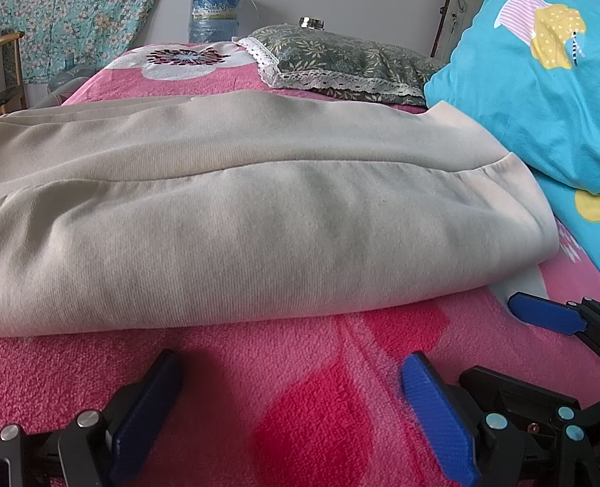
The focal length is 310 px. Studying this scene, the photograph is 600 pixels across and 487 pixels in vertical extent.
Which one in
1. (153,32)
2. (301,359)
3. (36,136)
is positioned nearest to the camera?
(301,359)

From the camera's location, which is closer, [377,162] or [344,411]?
[344,411]

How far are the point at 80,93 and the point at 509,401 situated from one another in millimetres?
446

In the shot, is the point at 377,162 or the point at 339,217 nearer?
the point at 339,217

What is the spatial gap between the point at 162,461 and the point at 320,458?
5.3cm

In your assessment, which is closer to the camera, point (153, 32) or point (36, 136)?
point (36, 136)

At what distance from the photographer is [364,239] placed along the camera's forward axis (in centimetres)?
11.3

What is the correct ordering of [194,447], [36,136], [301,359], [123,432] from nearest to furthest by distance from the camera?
[123,432], [194,447], [301,359], [36,136]

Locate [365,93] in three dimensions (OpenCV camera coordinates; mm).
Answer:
(93, -212, 397)

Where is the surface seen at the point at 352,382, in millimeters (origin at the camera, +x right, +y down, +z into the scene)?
(20, 51, 106)

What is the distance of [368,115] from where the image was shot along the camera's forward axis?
0.687 ft

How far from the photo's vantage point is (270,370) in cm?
10.6

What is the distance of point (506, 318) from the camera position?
0.497 feet

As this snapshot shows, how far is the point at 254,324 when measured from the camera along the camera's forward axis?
11.9 centimetres

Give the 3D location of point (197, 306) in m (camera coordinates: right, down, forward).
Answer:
(-0.032, 0.019, 0.092)

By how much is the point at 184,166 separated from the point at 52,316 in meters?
0.079

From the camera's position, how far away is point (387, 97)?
16.16 inches

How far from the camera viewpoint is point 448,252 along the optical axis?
12.6 centimetres

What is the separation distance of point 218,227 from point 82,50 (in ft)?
6.273

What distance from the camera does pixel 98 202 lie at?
101mm

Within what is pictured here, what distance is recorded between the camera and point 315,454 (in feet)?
0.281

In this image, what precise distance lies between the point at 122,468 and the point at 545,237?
0.877 ft

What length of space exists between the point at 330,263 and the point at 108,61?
188.1cm
